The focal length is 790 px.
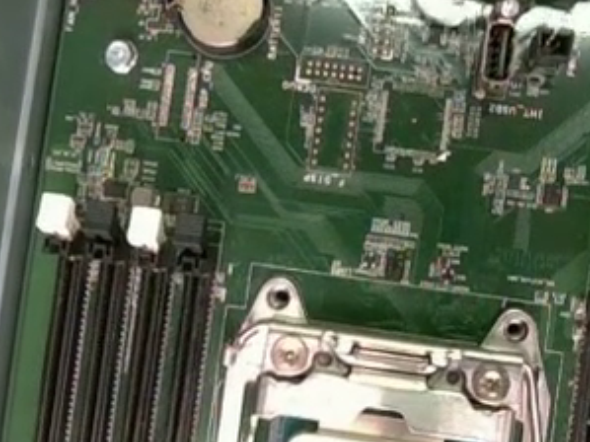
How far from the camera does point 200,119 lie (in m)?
0.190

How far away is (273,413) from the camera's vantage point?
178mm

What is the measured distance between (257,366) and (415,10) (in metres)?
0.092

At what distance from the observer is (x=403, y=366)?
176mm

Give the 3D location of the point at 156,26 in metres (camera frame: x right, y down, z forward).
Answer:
(-0.033, -0.047, 0.192)

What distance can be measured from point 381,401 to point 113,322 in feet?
0.214

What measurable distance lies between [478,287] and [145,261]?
3.05 inches

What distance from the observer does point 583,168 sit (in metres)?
0.179

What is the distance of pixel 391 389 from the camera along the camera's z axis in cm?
17.6

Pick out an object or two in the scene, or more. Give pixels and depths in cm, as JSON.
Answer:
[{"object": "cpu cover", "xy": [389, 417], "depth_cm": 17.5}]

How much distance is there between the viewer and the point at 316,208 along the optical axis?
186 mm

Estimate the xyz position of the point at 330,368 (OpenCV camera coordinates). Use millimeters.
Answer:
(8, 34, 179)

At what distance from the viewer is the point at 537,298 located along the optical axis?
0.179 meters

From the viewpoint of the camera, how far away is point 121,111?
7.58 inches

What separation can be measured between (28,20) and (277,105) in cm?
6.0
